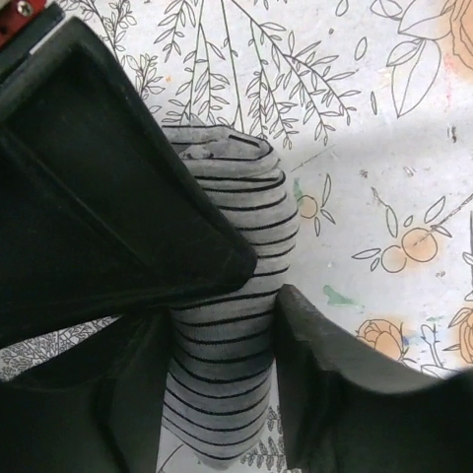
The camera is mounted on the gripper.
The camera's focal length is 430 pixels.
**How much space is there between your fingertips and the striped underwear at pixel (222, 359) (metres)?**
about 0.030 m

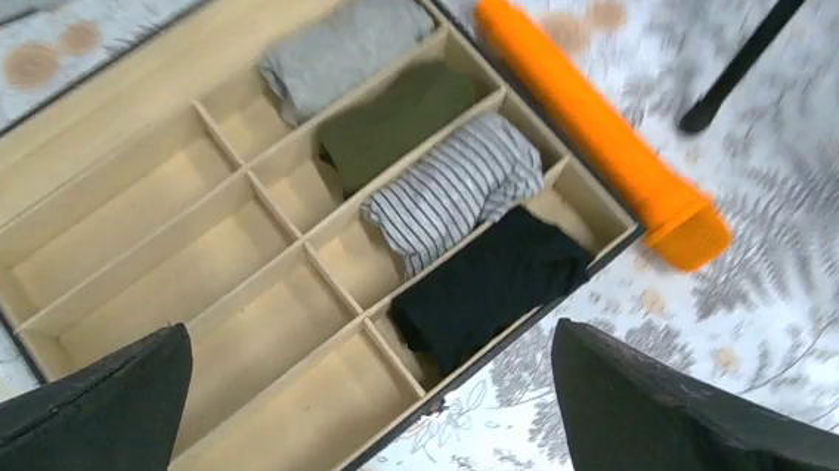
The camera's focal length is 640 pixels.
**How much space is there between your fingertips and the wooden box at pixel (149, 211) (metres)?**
about 0.312 m

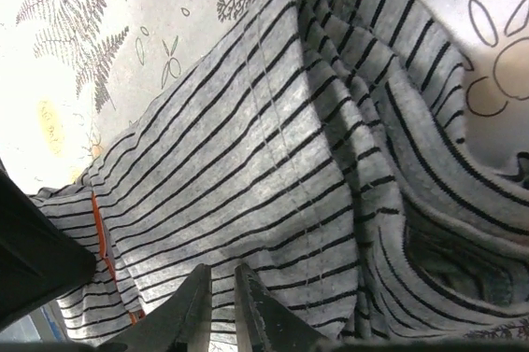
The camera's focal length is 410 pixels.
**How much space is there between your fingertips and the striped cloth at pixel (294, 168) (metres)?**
about 0.058 m

